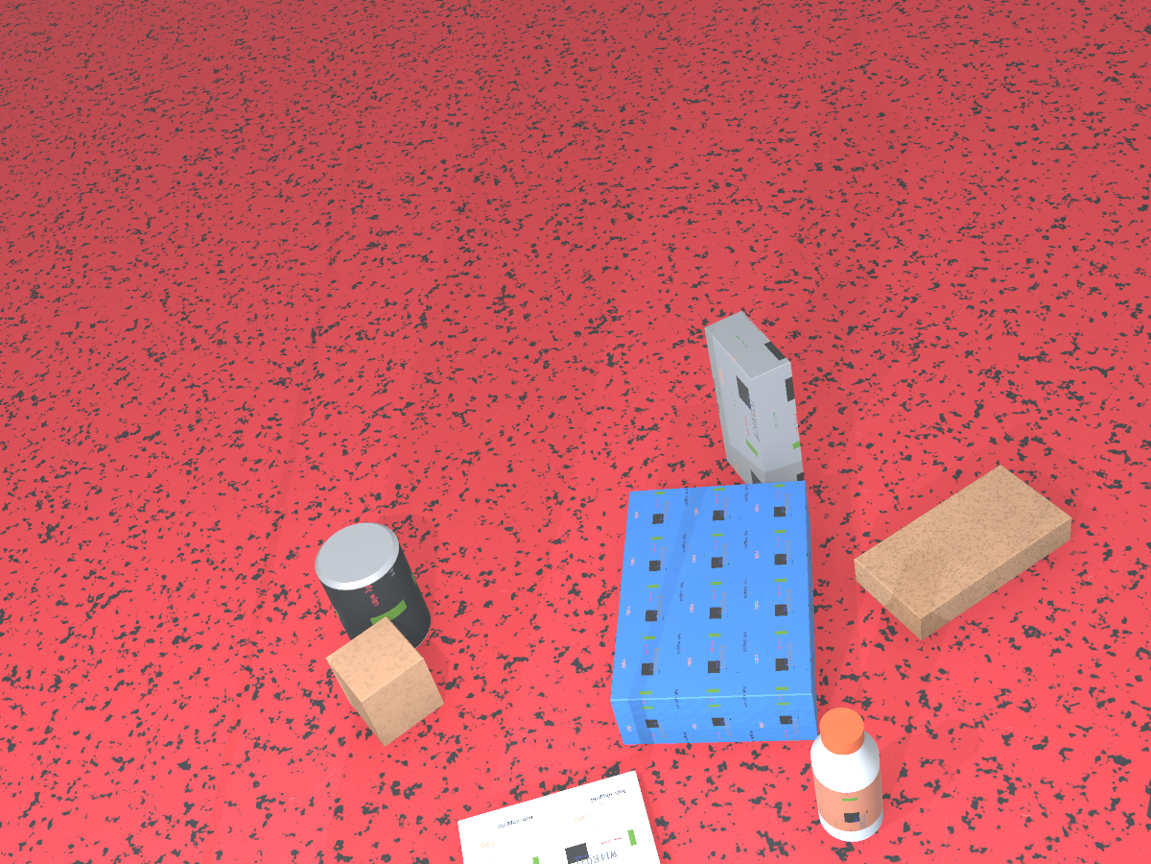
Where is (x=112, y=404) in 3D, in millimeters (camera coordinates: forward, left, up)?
(1546, 528, 31)

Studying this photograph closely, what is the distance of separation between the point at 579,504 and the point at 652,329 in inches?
9.98

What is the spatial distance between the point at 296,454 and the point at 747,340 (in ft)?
1.719

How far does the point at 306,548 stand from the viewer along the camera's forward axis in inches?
52.04

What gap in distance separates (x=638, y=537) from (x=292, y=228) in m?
0.789

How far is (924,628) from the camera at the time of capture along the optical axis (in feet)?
3.606

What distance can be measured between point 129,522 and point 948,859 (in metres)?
0.869

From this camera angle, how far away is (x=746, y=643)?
1.063m

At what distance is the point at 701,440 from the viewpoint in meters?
1.321

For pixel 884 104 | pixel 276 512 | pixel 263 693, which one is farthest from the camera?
pixel 884 104

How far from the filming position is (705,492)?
3.889 feet

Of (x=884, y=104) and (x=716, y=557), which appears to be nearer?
(x=716, y=557)

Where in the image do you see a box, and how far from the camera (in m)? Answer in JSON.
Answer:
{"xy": [754, 401], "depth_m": 1.138}

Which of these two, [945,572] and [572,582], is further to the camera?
[572,582]

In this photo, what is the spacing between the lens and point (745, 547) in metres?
1.132

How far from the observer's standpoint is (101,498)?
143.4cm

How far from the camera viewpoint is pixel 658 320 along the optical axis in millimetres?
1463

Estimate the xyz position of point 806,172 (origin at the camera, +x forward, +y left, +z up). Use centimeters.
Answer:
(160.3, -27.3, 30.7)
